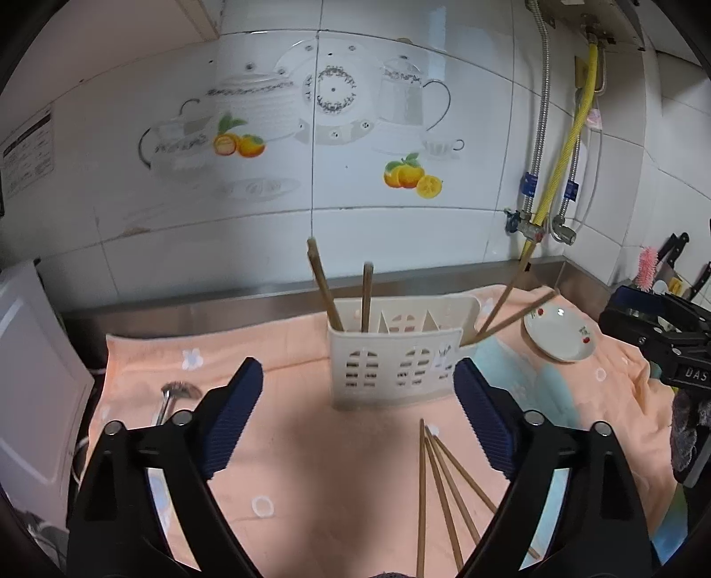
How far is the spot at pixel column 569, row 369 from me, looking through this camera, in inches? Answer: Roughly 15.6in.
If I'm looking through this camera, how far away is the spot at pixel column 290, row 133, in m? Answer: Estimated at 0.291m.
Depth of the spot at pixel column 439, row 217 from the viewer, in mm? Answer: Roughly 422mm from the viewpoint.
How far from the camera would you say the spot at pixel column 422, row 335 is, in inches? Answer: Depth: 11.0in.
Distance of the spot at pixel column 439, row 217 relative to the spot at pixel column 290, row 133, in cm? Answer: ~26.2cm
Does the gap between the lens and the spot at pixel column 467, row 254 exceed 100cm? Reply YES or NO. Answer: NO
